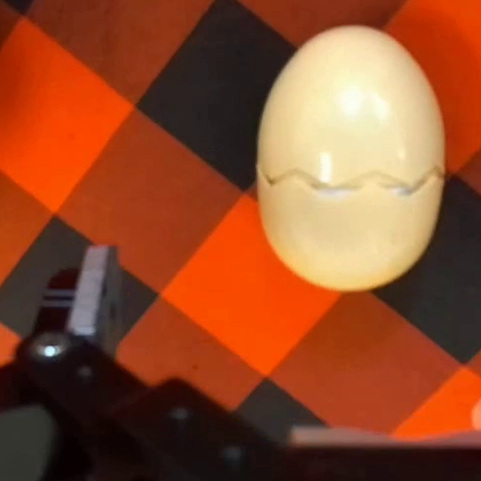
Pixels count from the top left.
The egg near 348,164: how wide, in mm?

The breadth of the egg near 348,164 is about 43 mm.

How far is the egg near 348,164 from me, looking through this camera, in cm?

The distance between the lens and the egg near 348,164 is 16.3 cm.

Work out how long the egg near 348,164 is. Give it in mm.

The estimated length of the egg near 348,164 is 63 mm.

